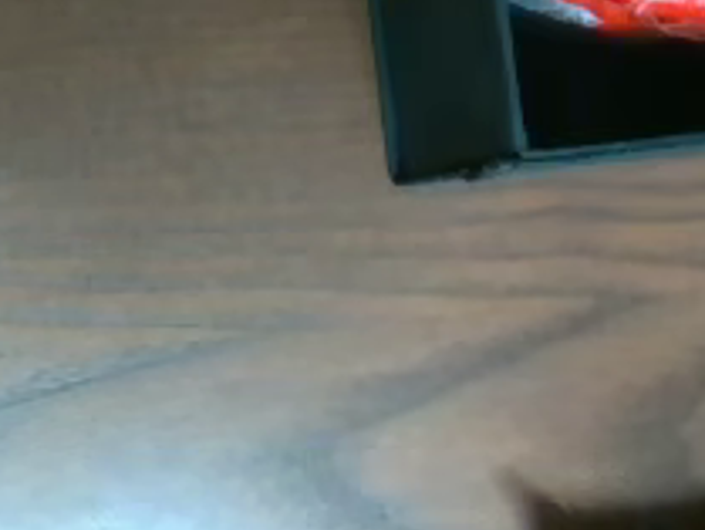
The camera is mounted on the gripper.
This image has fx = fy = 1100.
Operator: Camera distance of the spot at column 45, row 332?
a: 7.3 inches
b: 11.3 inches
Robot: b
Operator: What's the camera depth reading for the spot at column 514, row 217?
a: 8.2 inches
b: 29.2 inches
c: 12.5 inches
d: 19.1 inches
Robot: c
Operator: Compute the depth of the spot at column 220, row 116 in camera coordinates.
a: 24.1 inches
b: 5.7 inches
c: 2.8 inches
d: 11.7 inches
Robot: d
Operator: Let me know whether the spot at column 295, row 11 is farther from the camera than 23 inches.
a: No
b: Yes
Robot: a
